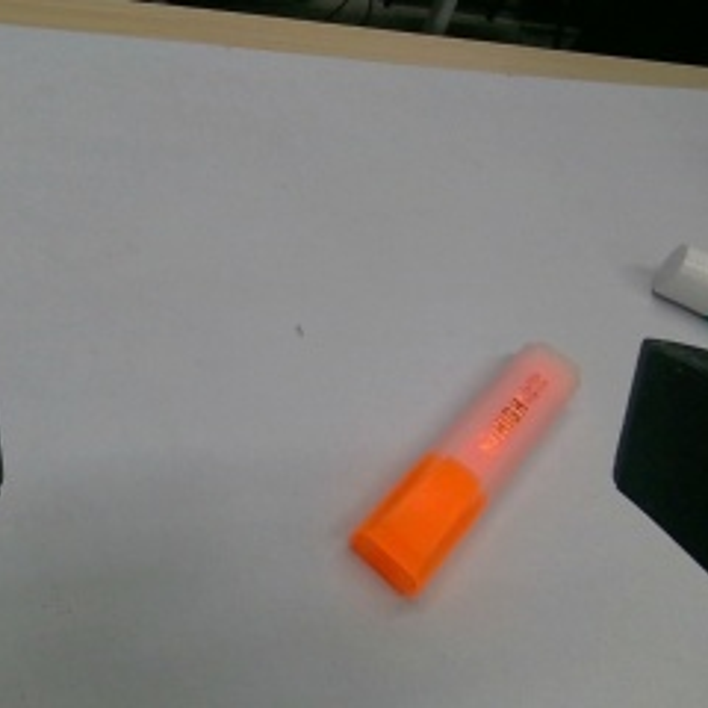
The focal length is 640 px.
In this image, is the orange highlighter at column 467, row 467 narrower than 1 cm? no
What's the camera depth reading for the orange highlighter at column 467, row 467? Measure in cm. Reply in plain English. In camera coordinates, the orange highlighter at column 467, row 467 has a depth of 20.2 cm.
